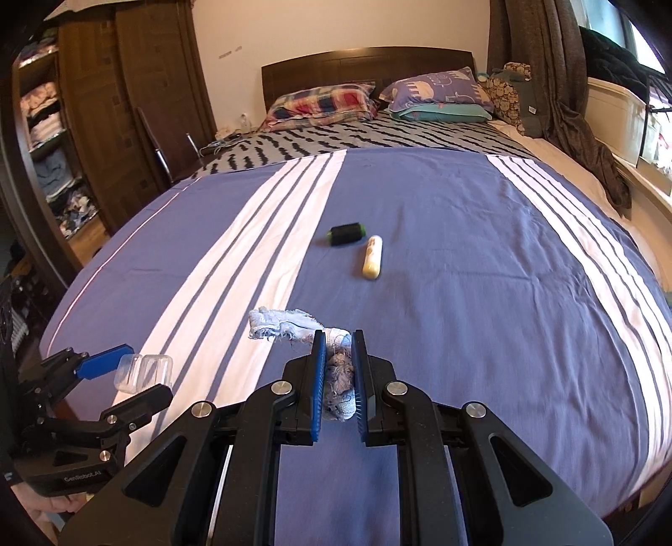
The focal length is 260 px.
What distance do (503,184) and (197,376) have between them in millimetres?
699

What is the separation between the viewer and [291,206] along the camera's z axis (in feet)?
1.69

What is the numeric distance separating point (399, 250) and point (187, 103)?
210.0cm

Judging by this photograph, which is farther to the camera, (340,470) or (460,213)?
(460,213)

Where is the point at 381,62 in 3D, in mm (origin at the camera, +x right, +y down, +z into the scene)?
(303, -1393, 1239)

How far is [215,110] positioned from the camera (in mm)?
1678

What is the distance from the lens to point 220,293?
1.116 ft

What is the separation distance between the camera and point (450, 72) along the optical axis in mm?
1094

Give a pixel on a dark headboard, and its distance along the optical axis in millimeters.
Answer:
[366, 63], 1265 millimeters

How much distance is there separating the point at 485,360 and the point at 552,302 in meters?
0.15

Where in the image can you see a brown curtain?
[557, 84]

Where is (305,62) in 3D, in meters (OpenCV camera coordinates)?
(-0.208, -1.470, 1.321)

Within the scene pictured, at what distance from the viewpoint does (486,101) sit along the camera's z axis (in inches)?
40.93

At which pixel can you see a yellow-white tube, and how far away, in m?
[371,263], 0.321 m

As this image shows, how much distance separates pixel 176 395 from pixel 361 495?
0.696 feet

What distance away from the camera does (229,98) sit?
1.60m

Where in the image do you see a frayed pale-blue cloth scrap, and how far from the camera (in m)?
[281,323], 0.136 m

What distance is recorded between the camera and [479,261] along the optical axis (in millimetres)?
316

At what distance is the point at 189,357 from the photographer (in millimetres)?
261

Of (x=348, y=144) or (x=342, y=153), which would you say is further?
(x=348, y=144)

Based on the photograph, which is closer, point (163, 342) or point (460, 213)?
point (163, 342)
